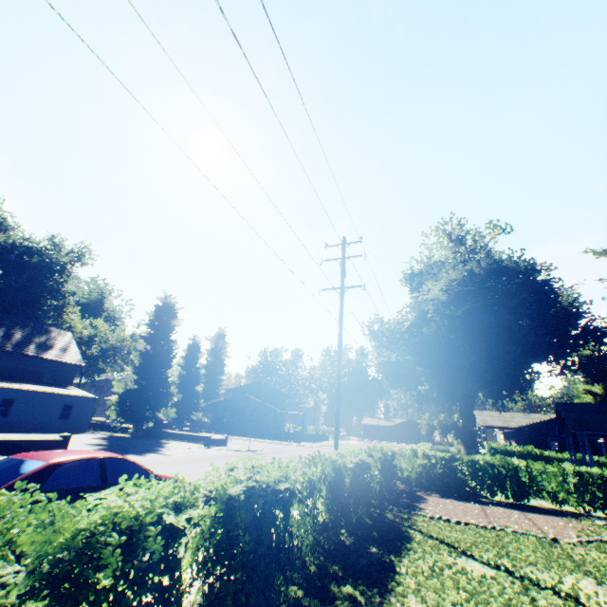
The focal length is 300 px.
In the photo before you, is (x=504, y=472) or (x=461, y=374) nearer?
(x=504, y=472)

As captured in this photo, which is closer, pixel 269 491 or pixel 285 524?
pixel 269 491

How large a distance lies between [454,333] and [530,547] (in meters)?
22.2

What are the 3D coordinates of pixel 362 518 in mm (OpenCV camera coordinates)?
(1779, 6448, 9109)

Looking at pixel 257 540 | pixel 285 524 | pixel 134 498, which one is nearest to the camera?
pixel 134 498

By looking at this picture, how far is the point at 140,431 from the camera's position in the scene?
3206 centimetres

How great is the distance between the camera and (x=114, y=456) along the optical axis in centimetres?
625

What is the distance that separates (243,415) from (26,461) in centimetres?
4935

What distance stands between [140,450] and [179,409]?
104 ft

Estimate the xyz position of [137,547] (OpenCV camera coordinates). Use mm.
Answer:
(-1315, 1930, 2398)

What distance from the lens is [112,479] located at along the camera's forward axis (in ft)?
19.7

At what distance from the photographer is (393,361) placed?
1396 inches

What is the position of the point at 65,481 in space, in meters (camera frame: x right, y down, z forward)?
(-4.14, 3.10, 5.29)

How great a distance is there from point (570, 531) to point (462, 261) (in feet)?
75.0

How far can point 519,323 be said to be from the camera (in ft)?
99.8

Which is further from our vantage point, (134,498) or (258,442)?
(258,442)

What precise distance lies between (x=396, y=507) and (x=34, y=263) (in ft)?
177

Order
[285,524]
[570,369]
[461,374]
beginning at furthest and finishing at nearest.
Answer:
[570,369], [461,374], [285,524]

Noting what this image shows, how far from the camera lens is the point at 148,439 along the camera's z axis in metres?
28.9

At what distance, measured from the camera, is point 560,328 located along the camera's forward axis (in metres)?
31.7

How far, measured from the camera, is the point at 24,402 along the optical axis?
88.3 feet

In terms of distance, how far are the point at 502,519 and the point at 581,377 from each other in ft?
186

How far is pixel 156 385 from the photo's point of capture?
1286 inches
